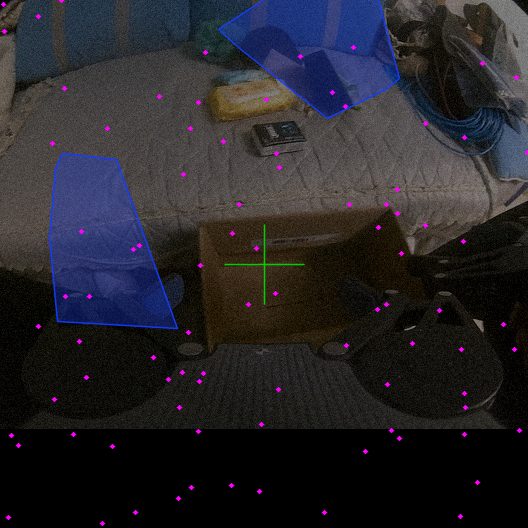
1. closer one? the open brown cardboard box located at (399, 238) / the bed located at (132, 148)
the open brown cardboard box
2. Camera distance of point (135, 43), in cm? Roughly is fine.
around 49cm
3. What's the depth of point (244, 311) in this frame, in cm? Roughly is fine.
around 38cm
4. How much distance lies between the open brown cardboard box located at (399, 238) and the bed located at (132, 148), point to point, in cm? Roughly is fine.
around 42cm
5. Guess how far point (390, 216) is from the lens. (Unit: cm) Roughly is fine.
around 31cm
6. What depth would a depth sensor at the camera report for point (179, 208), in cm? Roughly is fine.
around 31cm
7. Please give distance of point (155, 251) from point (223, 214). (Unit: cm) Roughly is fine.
around 12cm
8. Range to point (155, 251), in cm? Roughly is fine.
around 34cm
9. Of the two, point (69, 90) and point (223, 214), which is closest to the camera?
point (223, 214)
